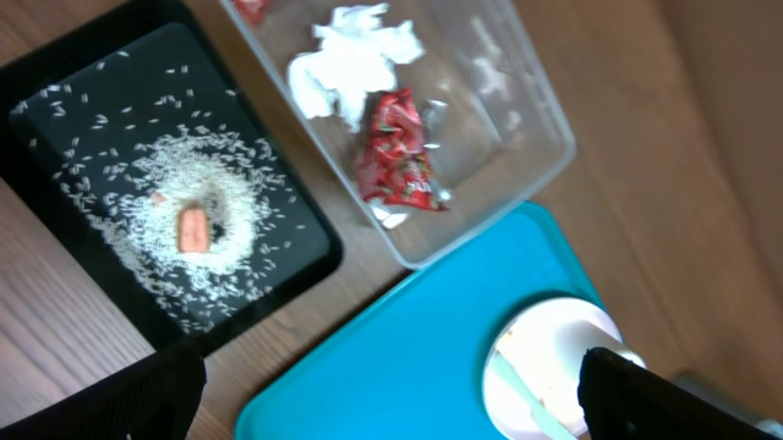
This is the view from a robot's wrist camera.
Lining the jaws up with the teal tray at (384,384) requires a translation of 0.009 meters to the left and 0.281 meters down.
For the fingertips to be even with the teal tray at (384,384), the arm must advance 0.242 meters.
